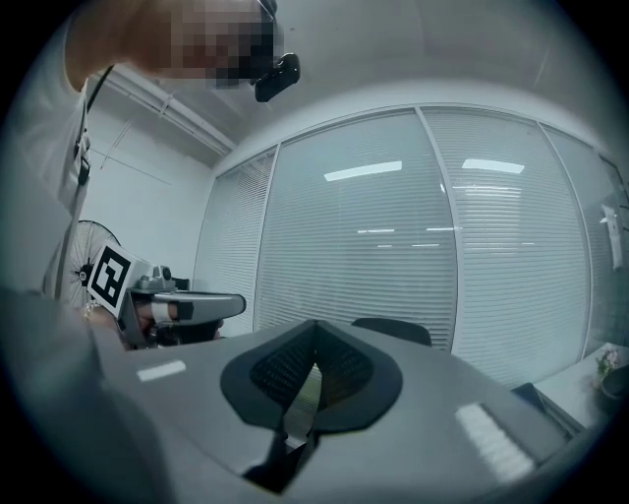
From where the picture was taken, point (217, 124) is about 158.5 centimeters away.
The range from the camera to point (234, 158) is 148.3 centimeters.
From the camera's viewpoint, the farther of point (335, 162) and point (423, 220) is point (335, 162).
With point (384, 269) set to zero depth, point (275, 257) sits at 28.6 centimeters.
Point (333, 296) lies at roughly 70.7 centimeters from the camera.
